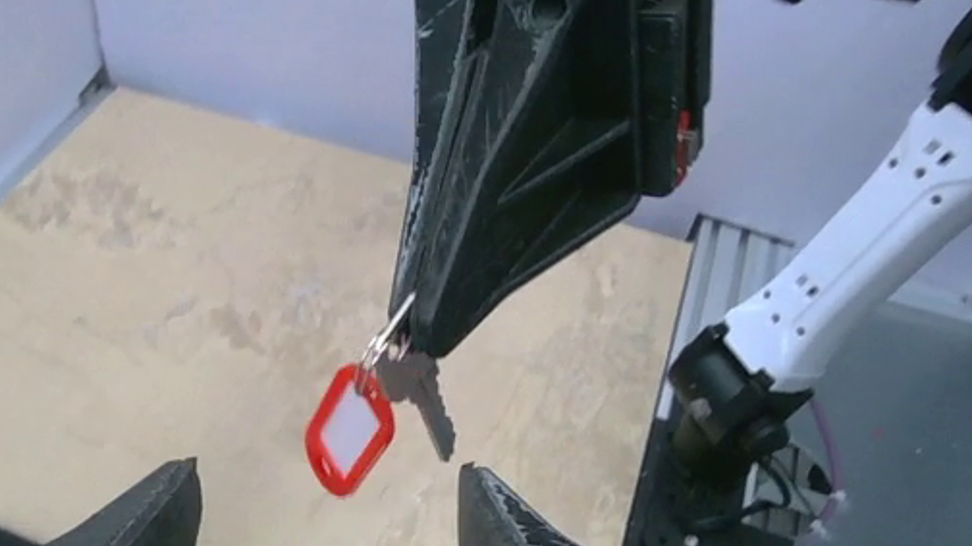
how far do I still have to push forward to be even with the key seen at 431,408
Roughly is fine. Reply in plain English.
About 5 cm along the axis.
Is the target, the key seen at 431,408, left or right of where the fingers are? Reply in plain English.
Pretty sure it's right.
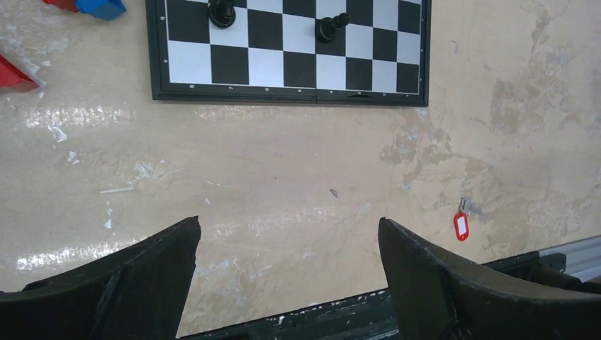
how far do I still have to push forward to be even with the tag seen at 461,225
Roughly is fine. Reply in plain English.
About 17 cm along the axis.
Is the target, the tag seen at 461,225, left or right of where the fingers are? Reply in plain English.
Pretty sure it's right.
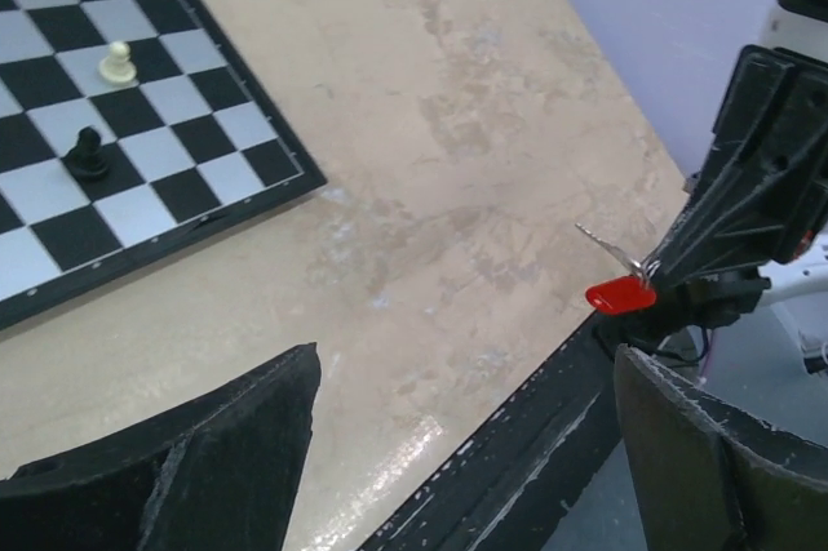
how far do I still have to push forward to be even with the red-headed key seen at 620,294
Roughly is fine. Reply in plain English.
About 9 cm along the axis.
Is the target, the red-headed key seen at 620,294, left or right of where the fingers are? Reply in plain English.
Pretty sure it's right.
